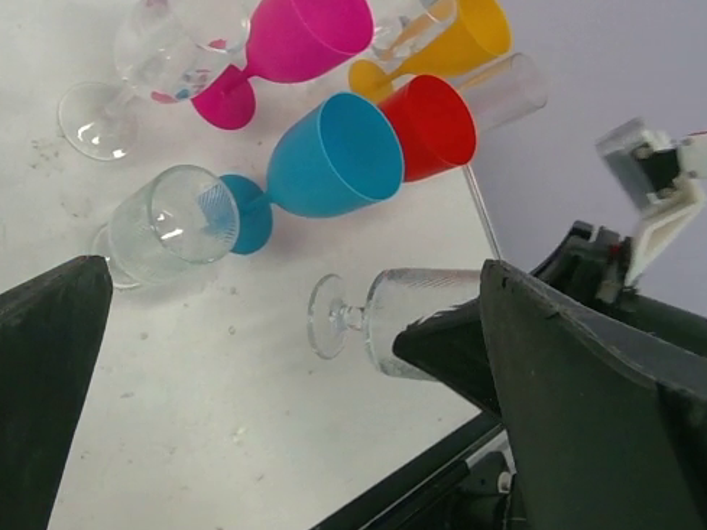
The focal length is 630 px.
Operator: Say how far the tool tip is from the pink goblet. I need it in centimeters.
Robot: 33.6
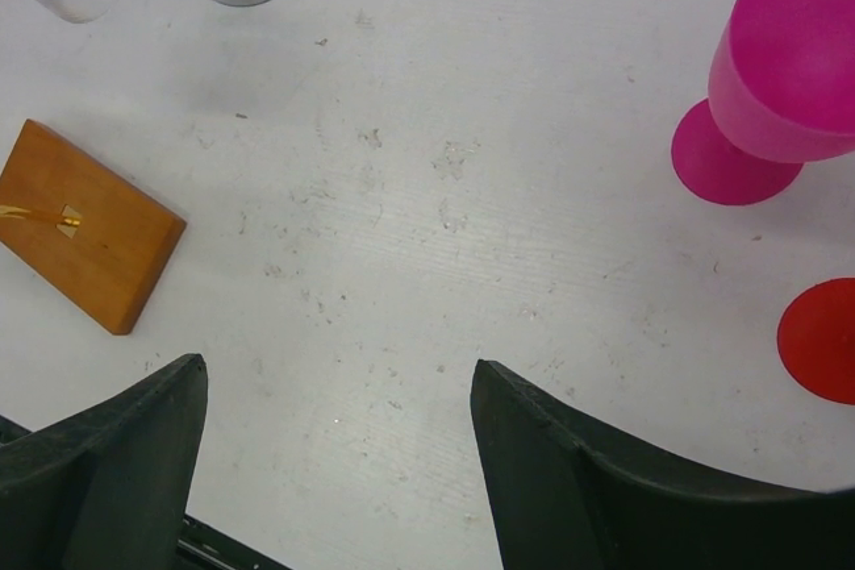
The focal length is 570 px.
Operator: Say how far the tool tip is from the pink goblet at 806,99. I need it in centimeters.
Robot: 21.3
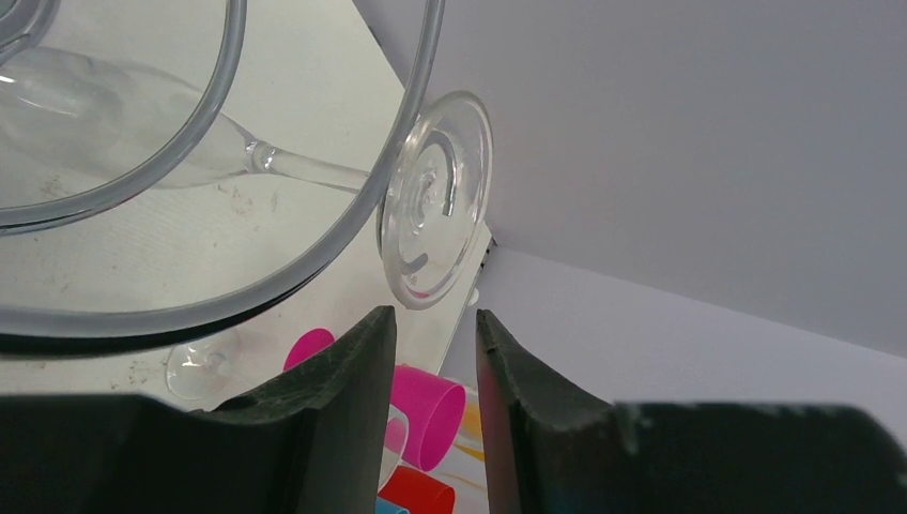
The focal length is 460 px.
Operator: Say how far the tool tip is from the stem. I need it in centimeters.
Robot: 28.9
